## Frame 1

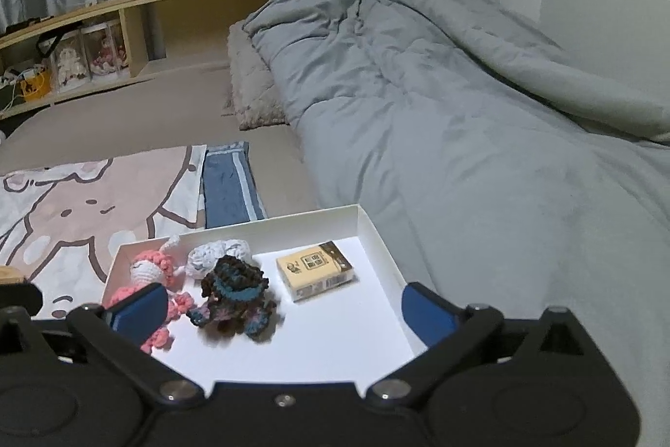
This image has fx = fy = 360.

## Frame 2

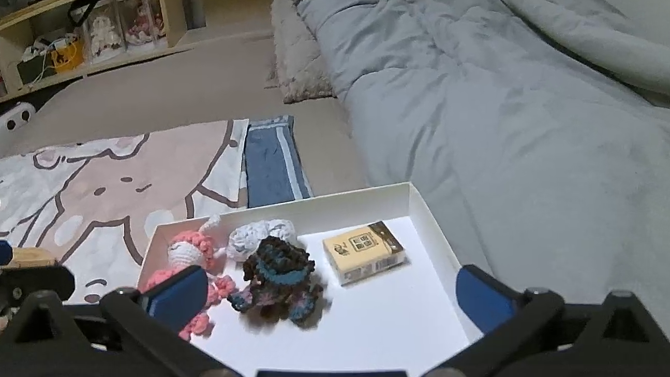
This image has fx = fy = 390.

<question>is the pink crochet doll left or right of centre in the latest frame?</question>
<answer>left</answer>
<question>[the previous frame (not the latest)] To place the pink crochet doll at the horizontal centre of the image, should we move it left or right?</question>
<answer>right</answer>
